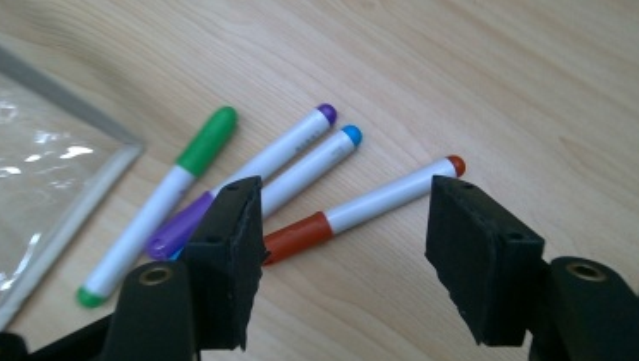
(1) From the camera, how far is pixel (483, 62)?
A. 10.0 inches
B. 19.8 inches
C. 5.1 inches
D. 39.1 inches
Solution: A
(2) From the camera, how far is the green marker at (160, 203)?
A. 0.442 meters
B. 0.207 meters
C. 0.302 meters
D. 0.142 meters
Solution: B
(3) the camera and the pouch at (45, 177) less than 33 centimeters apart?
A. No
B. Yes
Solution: B
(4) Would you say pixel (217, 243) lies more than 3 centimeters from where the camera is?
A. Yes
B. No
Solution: A
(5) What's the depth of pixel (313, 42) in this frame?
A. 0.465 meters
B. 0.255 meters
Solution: B
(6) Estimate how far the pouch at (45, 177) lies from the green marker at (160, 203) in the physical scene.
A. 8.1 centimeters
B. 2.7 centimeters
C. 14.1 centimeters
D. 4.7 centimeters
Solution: A
